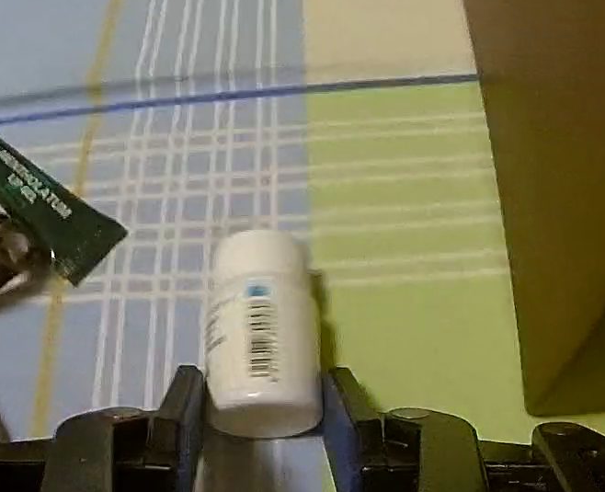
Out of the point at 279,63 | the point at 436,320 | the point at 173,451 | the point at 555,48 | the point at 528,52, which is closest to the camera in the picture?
the point at 173,451

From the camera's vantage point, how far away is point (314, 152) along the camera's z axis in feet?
0.703

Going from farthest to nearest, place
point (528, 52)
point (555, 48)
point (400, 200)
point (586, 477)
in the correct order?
point (400, 200)
point (528, 52)
point (555, 48)
point (586, 477)

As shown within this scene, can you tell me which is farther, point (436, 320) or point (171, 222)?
point (171, 222)

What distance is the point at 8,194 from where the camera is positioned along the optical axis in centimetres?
20.2

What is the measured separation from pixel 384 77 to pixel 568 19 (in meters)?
0.112

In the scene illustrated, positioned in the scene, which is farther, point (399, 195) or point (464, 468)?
point (399, 195)

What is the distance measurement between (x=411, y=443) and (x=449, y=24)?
0.181 meters

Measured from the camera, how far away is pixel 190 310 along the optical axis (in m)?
0.189

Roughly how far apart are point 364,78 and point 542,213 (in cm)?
9.8

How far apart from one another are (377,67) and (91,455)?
0.180 metres

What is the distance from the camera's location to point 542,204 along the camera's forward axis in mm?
151

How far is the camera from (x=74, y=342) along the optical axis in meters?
0.185

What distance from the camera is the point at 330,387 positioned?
0.132 metres

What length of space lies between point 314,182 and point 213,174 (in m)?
0.032

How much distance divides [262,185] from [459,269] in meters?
0.064

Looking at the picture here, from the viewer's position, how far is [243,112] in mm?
224

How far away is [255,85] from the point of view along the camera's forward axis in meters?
0.230

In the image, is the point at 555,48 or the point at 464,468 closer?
the point at 464,468

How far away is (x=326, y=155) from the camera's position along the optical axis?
0.700 feet

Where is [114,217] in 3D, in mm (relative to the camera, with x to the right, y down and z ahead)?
(-58, -9, 207)

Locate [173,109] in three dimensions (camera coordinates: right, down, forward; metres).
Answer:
(-0.044, -0.046, 0.227)

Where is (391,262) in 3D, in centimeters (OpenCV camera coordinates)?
(2.5, 0.5, 19.3)
